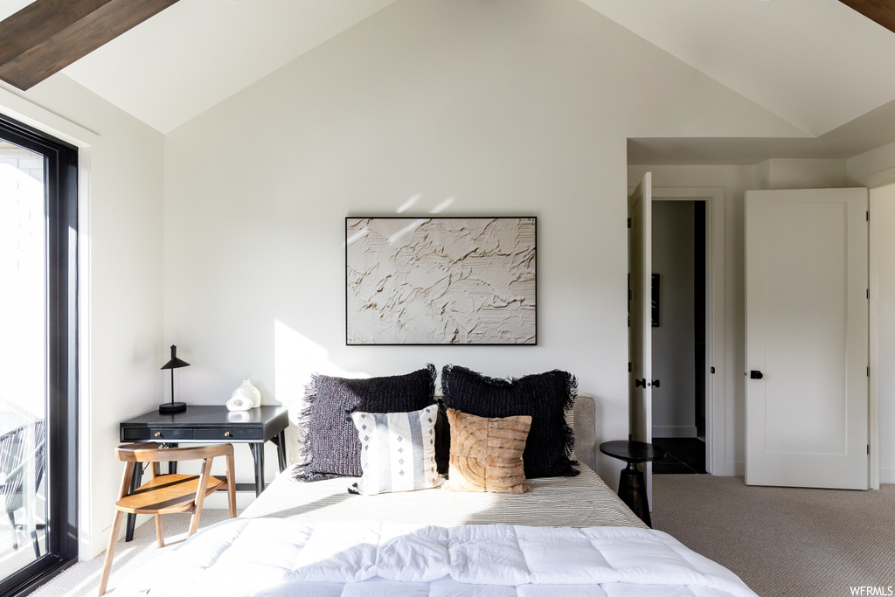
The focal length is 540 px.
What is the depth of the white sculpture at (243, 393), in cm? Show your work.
Endpoints: (226, 403), (260, 403)
Actual size ≈ 20.2 cm
Apparent size = 260 − 226 = 34 px
Depth = focal length × actual size / apparent size = 540 × 20.2 / 34 = 320.8 cm
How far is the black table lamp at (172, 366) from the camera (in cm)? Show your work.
Endpoints: (174, 345), (169, 413)
Actual size ≈ 39.3 cm
Apparent size = √((174 − 169)² + (413 − 345)²) = 68 px
Depth = focal length × actual size / apparent size = 540 × 39.3 / 68 = 312.1 cm
